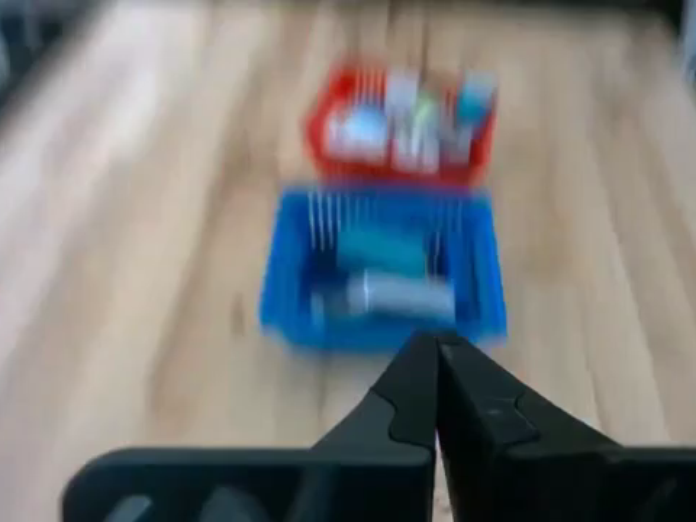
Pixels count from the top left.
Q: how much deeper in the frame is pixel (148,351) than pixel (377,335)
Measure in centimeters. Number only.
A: 5.4
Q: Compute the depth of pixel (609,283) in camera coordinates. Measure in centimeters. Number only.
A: 36.9
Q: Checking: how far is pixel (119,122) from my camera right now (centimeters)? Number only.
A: 50.4
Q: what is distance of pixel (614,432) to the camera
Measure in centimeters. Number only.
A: 29.7
